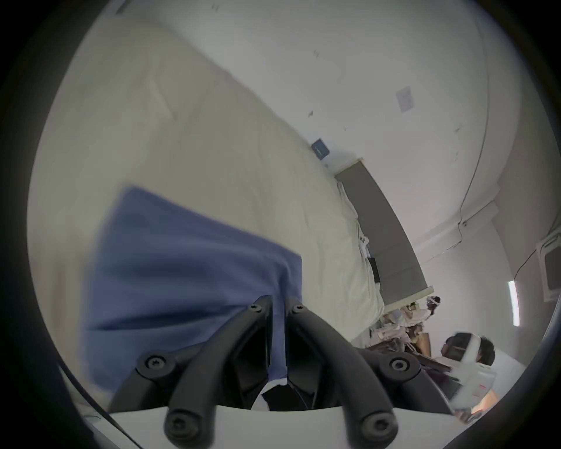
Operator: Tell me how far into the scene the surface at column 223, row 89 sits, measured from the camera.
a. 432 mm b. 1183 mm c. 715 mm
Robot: a
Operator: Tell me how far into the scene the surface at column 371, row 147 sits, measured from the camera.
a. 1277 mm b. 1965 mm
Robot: a
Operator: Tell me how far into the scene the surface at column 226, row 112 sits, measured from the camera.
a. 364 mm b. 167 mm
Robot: a
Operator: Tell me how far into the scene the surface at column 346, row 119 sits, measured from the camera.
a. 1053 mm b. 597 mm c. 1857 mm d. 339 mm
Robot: a
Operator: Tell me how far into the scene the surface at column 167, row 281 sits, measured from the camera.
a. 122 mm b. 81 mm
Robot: a
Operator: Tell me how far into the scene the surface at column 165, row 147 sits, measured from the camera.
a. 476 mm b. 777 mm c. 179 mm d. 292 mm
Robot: c
